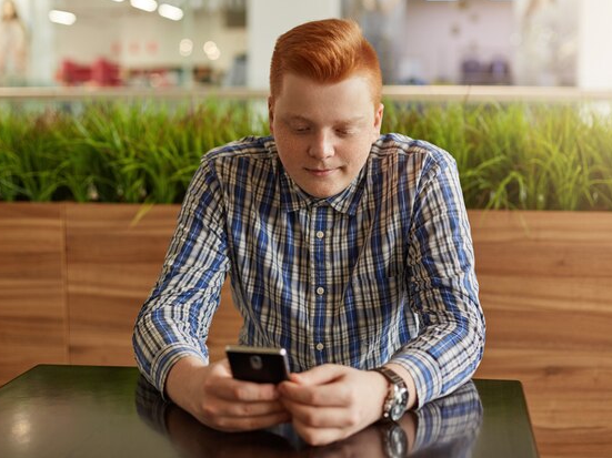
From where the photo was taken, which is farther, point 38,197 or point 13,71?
point 13,71

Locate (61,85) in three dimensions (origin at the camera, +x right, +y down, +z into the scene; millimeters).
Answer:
(-2665, -1562, 9726)

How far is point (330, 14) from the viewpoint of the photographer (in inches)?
290

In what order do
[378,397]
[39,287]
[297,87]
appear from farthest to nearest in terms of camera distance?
[39,287]
[297,87]
[378,397]

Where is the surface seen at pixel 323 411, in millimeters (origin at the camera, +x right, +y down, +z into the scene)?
(23, 242, 1181)

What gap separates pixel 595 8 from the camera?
7.82m

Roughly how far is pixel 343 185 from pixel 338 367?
409 mm

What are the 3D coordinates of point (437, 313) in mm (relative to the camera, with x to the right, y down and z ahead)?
(230, 148, 1569)

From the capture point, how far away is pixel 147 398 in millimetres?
1409

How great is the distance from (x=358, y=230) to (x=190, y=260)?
12.8 inches

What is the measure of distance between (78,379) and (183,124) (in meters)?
1.58

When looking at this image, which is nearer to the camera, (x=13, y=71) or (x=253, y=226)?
(x=253, y=226)

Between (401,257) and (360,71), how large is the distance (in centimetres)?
39

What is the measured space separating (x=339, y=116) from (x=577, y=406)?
153 cm

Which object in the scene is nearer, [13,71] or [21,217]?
[21,217]

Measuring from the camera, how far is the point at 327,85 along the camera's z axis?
1.47 meters

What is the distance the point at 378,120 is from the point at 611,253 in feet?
4.11

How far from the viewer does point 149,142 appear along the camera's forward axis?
2.87 meters

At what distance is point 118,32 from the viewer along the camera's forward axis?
10.0 meters

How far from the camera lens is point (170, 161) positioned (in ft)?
9.42

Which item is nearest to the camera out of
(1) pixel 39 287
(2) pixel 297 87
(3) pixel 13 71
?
(2) pixel 297 87

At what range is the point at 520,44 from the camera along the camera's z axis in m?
10.0

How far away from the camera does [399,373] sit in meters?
1.35
